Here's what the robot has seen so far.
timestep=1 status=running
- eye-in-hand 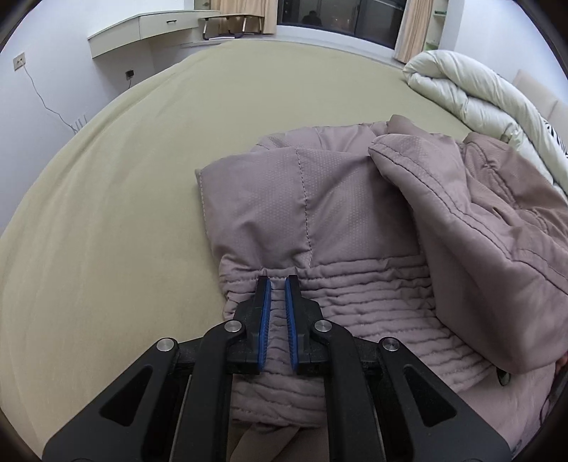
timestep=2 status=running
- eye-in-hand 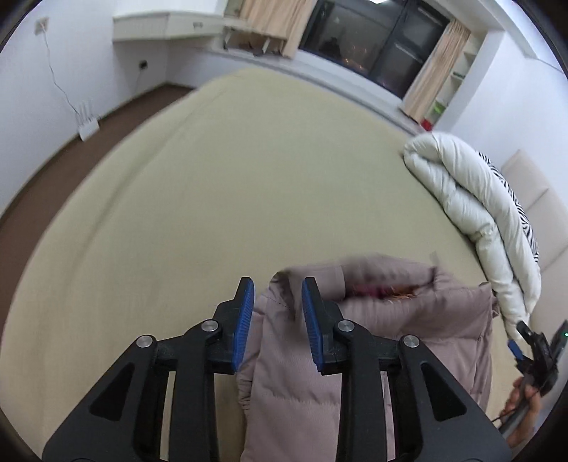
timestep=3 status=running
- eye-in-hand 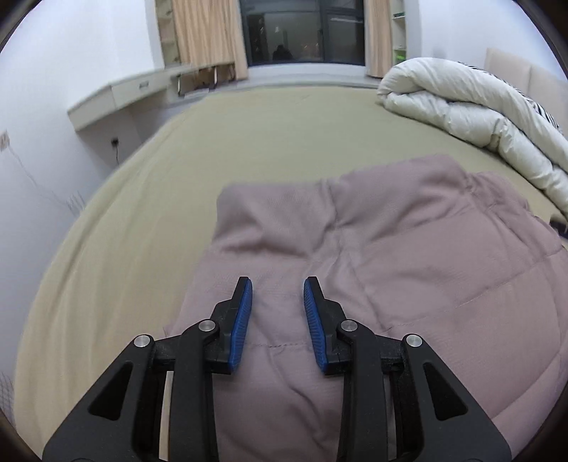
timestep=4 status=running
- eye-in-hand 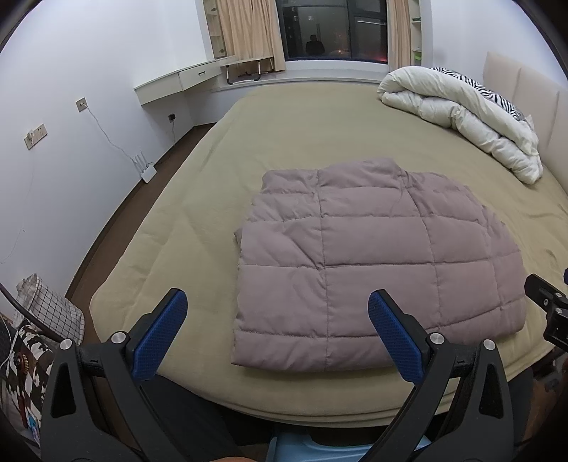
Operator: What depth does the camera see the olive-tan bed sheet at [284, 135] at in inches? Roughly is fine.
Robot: 25 inches
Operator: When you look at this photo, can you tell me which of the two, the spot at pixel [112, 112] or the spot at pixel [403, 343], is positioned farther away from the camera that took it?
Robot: The spot at pixel [112, 112]
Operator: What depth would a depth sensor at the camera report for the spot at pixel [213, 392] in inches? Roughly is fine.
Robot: 7 inches
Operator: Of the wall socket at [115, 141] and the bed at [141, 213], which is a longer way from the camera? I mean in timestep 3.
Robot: The wall socket
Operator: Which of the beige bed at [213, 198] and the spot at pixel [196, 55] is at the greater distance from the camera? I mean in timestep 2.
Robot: The spot at pixel [196, 55]
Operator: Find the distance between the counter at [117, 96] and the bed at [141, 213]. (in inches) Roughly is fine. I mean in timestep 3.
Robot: 49 inches
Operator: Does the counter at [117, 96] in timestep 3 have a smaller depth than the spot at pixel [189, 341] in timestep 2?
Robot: No
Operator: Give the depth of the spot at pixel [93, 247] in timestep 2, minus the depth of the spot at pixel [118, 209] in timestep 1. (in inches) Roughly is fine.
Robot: 4 inches
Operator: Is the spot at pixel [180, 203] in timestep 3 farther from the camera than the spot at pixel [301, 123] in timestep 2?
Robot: No
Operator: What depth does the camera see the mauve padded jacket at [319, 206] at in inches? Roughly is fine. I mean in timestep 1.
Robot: 5 inches
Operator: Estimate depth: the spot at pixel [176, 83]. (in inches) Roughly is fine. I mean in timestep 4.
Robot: 51 inches
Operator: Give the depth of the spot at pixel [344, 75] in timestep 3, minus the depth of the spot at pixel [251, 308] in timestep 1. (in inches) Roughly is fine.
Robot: 76 inches
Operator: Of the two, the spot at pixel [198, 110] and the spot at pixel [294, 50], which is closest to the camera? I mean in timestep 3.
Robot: The spot at pixel [198, 110]
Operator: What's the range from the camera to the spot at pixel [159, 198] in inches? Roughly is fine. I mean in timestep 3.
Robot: 12 inches
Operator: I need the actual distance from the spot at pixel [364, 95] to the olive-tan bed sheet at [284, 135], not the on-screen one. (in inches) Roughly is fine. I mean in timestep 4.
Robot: 29 inches
